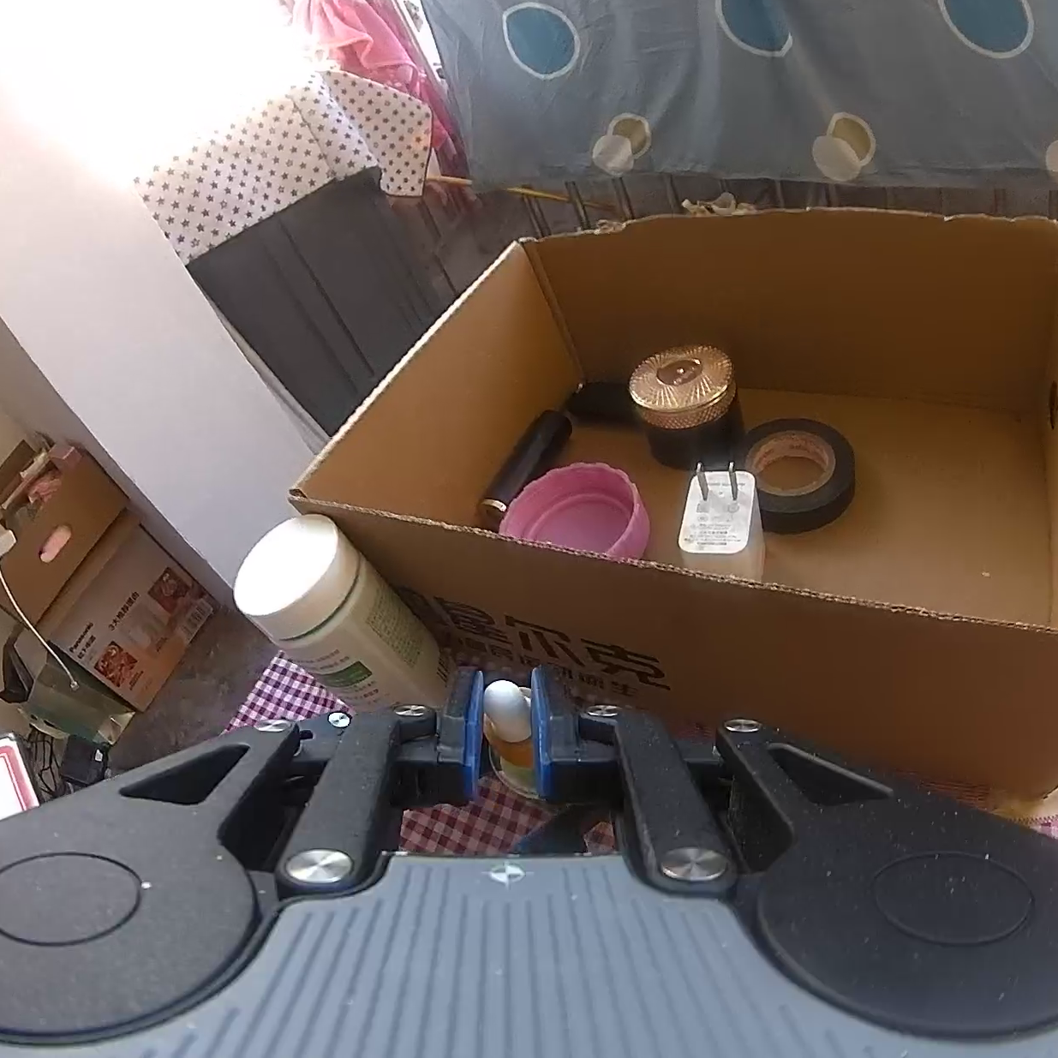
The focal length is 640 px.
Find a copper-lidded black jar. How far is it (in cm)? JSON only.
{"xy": [681, 386], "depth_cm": 30.7}
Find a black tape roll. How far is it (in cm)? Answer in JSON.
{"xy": [786, 511], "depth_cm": 26.9}
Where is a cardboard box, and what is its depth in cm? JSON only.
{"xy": [962, 549], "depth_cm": 23.1}
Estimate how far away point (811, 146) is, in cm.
114.2
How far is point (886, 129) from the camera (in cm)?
101.1
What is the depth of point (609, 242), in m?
0.326
